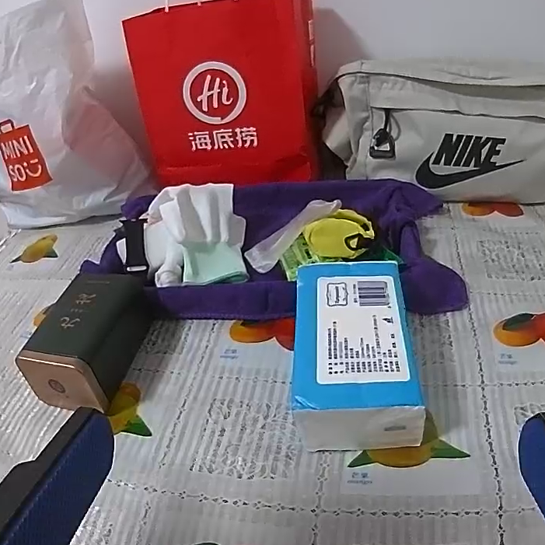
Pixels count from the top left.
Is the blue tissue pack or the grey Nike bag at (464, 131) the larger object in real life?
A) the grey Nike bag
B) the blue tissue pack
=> A
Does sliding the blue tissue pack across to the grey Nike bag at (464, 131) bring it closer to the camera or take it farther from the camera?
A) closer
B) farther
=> B
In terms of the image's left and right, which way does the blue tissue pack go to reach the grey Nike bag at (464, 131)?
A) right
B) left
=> A
